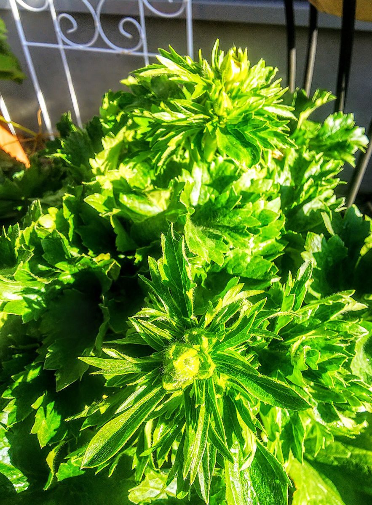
- the point at (333, 235)–the black metal rod @ (311, 49) distance (centimeters): 53.5
- the point at (37, 271)–the point at (223, 72) distance (centimeters): 42.5
- the black metal rod @ (311, 49) observed depth (centimeters): 121.7
- farther target (the point at (195, 350), the point at (37, 271)): point at (37, 271)
